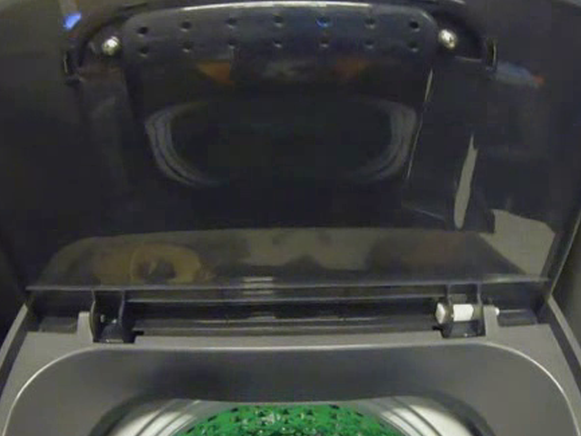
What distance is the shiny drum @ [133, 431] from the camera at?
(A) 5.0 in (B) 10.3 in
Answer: B
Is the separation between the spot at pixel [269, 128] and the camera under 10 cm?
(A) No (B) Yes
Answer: A
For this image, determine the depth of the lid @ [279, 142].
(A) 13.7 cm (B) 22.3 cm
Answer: B
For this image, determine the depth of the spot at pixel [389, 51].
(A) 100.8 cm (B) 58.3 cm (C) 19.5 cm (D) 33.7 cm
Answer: C
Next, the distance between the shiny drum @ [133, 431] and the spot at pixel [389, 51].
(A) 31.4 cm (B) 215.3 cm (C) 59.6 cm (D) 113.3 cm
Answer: A
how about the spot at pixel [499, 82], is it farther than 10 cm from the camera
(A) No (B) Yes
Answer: B
